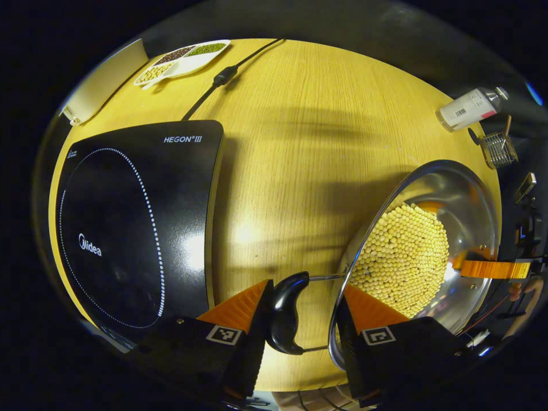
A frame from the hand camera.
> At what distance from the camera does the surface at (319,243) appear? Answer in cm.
15.7 cm
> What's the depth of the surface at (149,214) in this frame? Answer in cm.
11.3 cm
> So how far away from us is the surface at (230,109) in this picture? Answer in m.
0.172 m
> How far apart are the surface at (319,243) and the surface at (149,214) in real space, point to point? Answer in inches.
5.7 in
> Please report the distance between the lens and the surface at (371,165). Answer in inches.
6.6 in
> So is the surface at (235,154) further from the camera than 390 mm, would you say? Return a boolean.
false
